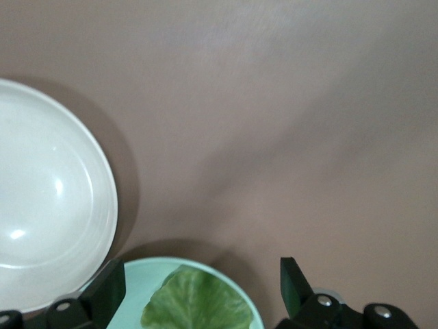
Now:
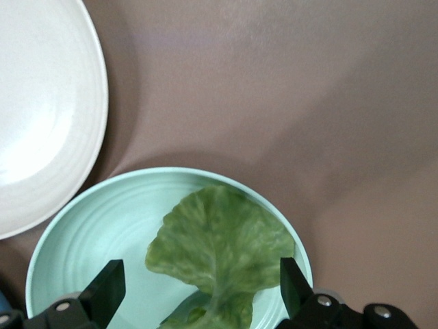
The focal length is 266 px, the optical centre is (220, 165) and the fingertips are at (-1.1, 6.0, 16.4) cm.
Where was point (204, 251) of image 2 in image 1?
[184, 318]
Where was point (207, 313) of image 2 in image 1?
out of view
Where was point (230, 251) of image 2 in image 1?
[203, 316]
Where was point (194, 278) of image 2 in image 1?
out of view
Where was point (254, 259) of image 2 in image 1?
[221, 321]
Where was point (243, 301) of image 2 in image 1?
out of view
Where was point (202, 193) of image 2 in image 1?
[183, 276]
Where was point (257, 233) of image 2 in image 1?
[223, 301]
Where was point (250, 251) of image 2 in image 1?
[218, 315]
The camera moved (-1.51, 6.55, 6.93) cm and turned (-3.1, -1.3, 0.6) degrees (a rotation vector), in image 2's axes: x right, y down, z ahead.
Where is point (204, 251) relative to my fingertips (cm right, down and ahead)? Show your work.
Same point in image 1: (184, 318)
Lens distortion: small
Without the rotation = (184, 318) rotated by (3.1, 1.3, -0.6) degrees = (193, 299)
Shift in y = 299 - 251 = 48 px
Pixels from centre = 299 - 165 = 134 px
Depth = (focal length * move down - pixels from centre * move ahead) / shift = (266 * 6.55 - 134 * 6.93) / 48 = (1742.3 - 928.62) / 48 = 813.68 / 48 = 17.0 cm
Right of the camera = (x - centre x) * depth / focal length = (204 - 220) * 17.0 / 266 = -1.0 cm
Down from the camera = (y - centre y) * depth / focal length = (251 - 165) * 17.0 / 266 = 5.5 cm
Offset = (right, down, depth) - fingertips = (-1.0, 5.5, 17.0) - (-1.1, 6.0, 16.4) = (0.1, -0.5, 0.6) cm
Between the fingers? maybe
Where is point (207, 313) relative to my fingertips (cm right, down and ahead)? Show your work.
Same point in image 1: out of view, so can't triangulate
Depth: about 16.7 cm
Right of the camera = (x - centre x) * depth / focal length = (207 - 220) * 16.7 / 266 = -0.8 cm
Down from the camera = (y - centre y) * depth / focal length = (313 - 165) * 16.7 / 266 = 9.3 cm
Offset = (right, down, depth) - fingertips = (-0.8, 9.3, 16.7) - (-1.1, 6.0, 16.4) = (0.3, 3.3, 0.3) cm
Between the fingers? no
